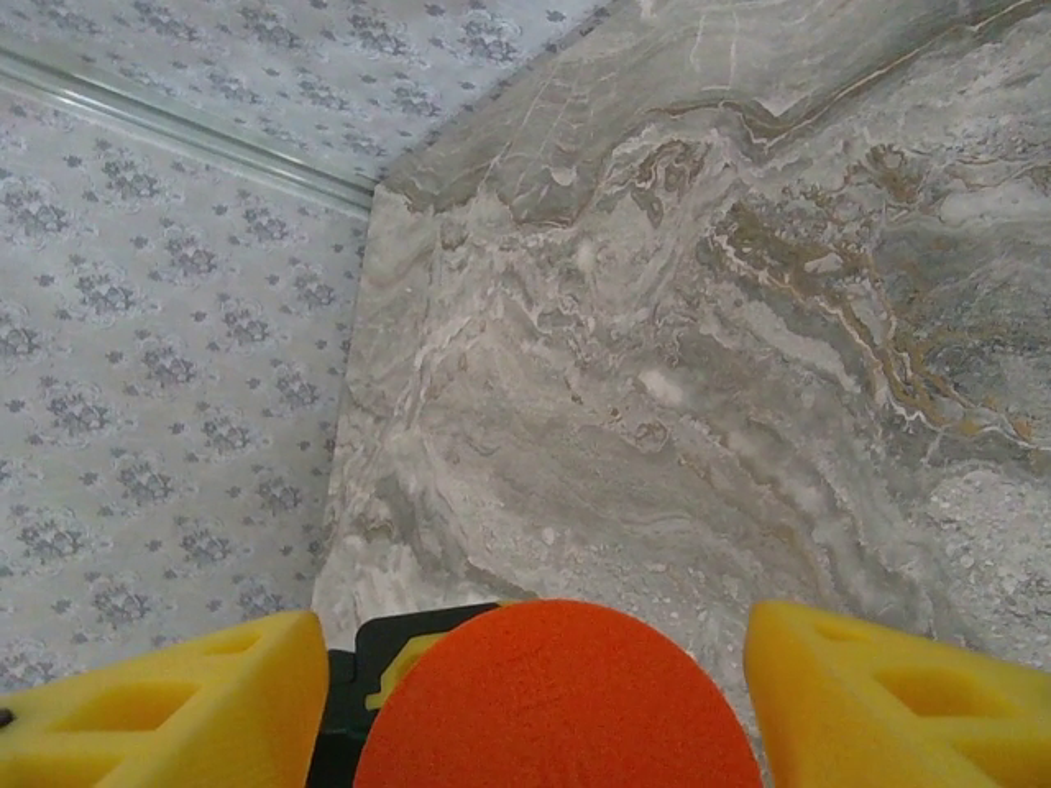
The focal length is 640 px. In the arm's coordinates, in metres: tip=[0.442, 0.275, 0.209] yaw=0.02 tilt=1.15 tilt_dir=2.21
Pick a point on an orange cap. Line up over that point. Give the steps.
Orange cap: at (483, 729)
Spot straight below the gripper: (1007, 639)
Error right in the image ≈ 0.010 m (measured parallel to the ground, though from here the point appears left of the landing spot)
Error up in the image ≈ -0.010 m
Image right, in the arm's axes = (cos(yaw), sin(yaw)) = (cos(0.02), sin(0.02)) = (1.000, 0.020)
Image up, in the arm's axes = (-sin(yaw), cos(yaw)) = (-0.020, 1.000)
Move = error right * image right + error up * image up = 0.010 * (1.000, 0.020) + (-0.010) * (-0.020, 1.000) = (0.010, -0.010) m
Target = tip + move = (0.442, 0.275) + (0.010, -0.010) = (0.452, 0.265) m
Length of the move = sqrt(0.010^2 + (-0.010)^2) = 0.014 m
Lined up before moving (within 0.02 m)? 0.014 < 0.02, so yes
